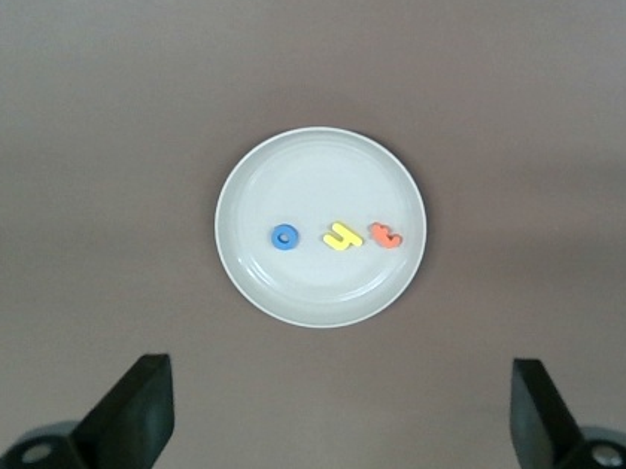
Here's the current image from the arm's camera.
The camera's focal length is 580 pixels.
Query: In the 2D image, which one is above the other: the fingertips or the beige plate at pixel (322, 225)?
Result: the beige plate at pixel (322, 225)
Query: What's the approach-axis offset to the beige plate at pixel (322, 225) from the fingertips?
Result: 39.7 cm
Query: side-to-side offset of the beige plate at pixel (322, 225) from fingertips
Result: left 4.6 cm
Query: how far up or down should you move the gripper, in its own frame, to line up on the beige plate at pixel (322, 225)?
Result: down 4.9 cm
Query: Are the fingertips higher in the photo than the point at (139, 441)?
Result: yes
